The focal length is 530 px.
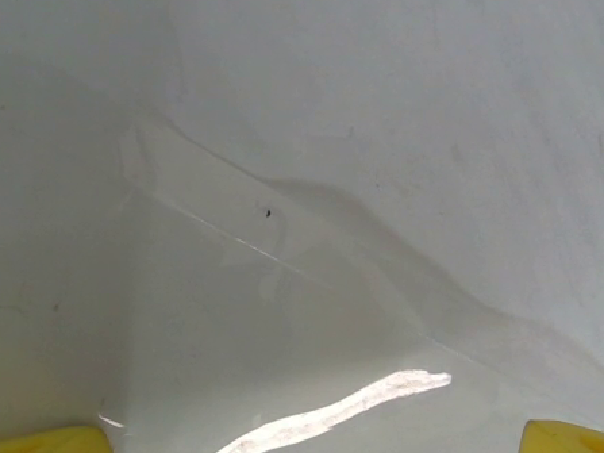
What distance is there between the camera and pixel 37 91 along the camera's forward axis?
0.074 metres

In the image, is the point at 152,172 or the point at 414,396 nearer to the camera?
the point at 152,172

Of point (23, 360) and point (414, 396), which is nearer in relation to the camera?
point (23, 360)

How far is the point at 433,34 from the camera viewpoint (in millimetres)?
95

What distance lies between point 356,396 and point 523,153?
0.061m

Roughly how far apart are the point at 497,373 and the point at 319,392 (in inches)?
1.82

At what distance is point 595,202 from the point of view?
0.121 meters

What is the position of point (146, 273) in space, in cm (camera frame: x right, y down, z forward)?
(-2.5, 0.8, 8.5)

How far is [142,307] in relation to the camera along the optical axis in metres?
0.086

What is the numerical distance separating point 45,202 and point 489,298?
3.51 inches

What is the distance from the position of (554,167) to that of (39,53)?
9.9 cm

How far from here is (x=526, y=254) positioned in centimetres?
11.6

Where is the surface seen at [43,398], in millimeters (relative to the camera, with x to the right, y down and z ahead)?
(-41, 27, 83)

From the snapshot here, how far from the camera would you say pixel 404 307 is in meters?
0.106

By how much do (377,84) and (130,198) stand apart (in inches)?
1.80

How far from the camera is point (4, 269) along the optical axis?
77 mm

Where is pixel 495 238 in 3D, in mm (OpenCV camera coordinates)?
(41, 3, 112)

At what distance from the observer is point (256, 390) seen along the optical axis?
97 millimetres

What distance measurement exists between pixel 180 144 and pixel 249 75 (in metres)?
0.015

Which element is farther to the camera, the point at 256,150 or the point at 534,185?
the point at 534,185

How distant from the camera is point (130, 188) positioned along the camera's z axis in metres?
0.081
